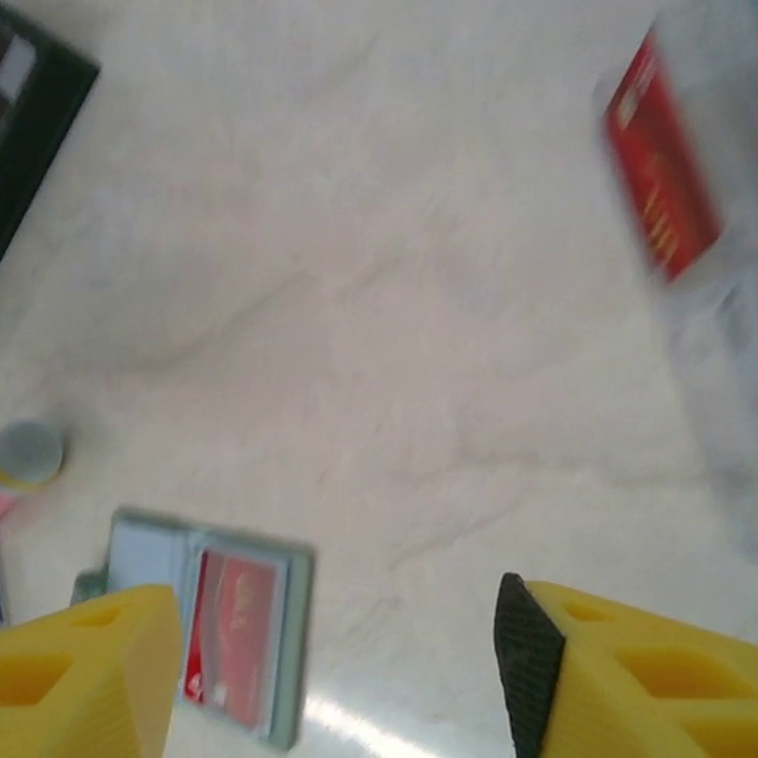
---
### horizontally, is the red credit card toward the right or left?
left

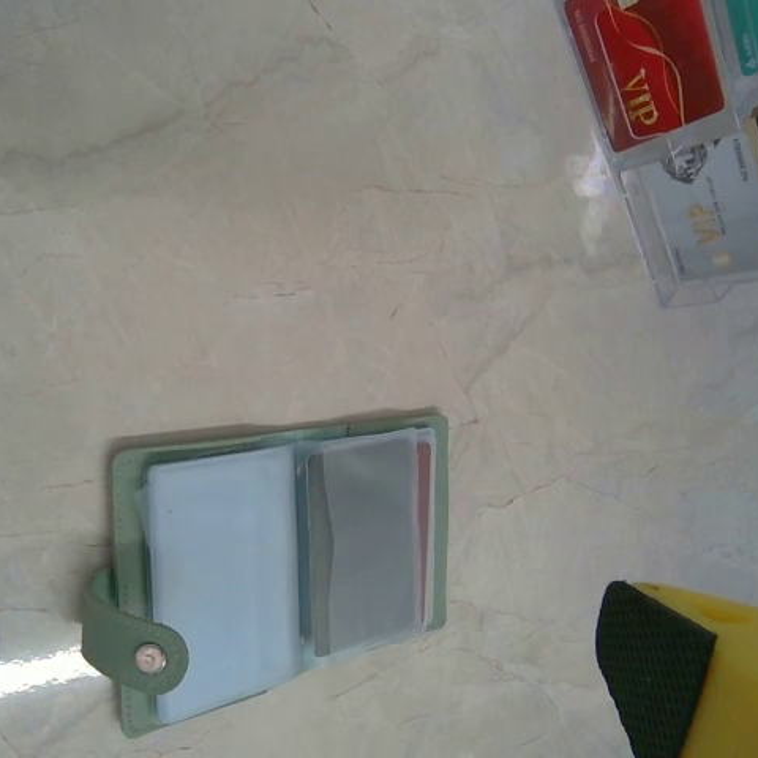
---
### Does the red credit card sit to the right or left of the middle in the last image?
right

